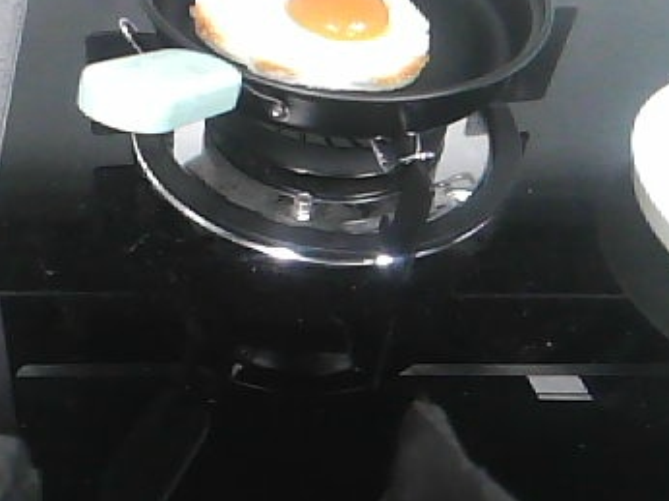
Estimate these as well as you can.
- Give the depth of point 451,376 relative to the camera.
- Approx. 35.8 cm.
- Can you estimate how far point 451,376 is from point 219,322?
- Approx. 8.9 cm.
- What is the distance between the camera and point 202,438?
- Approx. 32.1 cm.
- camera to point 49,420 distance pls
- Approx. 31.7 cm.
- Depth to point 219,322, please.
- Approx. 36.1 cm.
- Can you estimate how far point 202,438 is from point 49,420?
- Approx. 5.3 cm.
